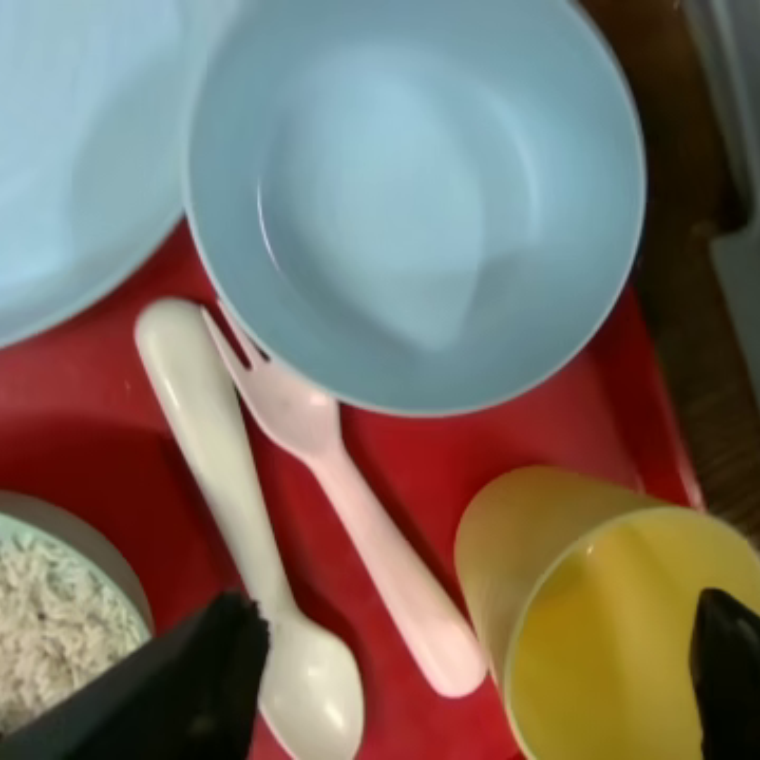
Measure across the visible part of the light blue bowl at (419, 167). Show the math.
True size ≈ 11.5 cm
Opposite edges: (188, 207), (642, 207)
Size in pixels = 642 - 188 = 454 px
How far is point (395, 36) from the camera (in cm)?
19.8
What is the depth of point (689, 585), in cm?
19.1
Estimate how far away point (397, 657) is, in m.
0.234
